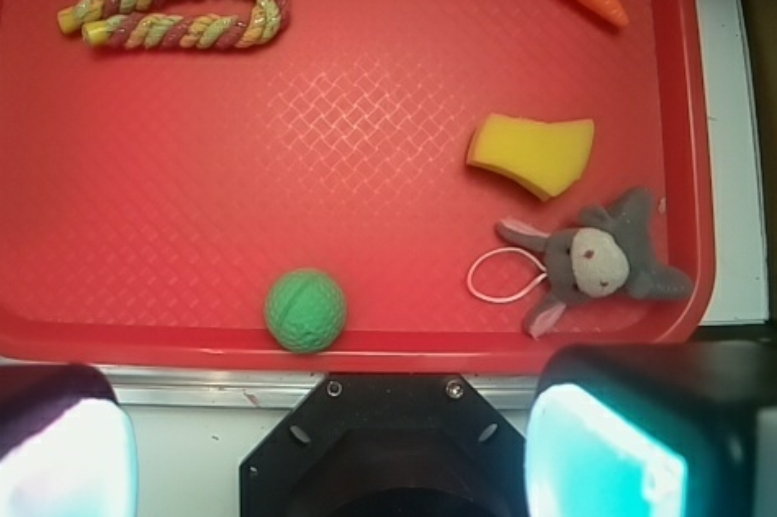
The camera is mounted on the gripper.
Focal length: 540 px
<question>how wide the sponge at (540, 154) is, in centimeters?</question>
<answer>Just about 3.8cm.</answer>
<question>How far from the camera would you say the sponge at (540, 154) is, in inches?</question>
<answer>Maybe 11.4in.</answer>
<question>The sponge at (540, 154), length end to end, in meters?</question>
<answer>Around 0.063m, longest side.</answer>
